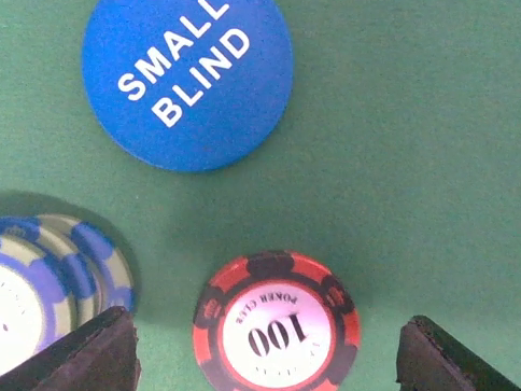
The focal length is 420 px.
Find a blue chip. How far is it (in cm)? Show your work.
Location: (188, 52)
Opposite edges: (82, 63), (293, 63)
Span in the image = 293 - 82 = 211 px
Actual span ≈ 4.8 cm
Distance from the camera = focal length * actual span / span in the image = 420 * 4.8 / 211 = 9.6 cm
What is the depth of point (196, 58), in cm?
9.5
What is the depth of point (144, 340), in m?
0.105
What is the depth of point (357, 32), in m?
0.099
